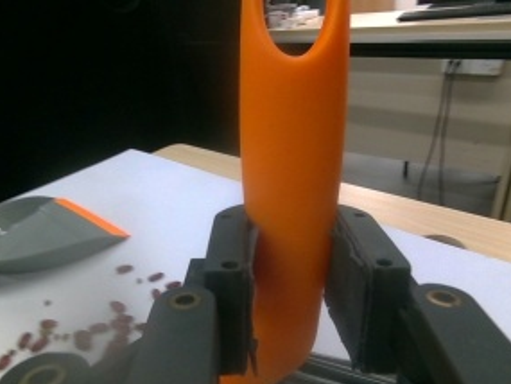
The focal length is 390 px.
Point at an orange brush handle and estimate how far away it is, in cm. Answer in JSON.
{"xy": [293, 92], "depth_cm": 8.1}
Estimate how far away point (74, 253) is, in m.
0.418
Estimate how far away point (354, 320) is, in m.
0.080
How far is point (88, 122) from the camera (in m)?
1.085
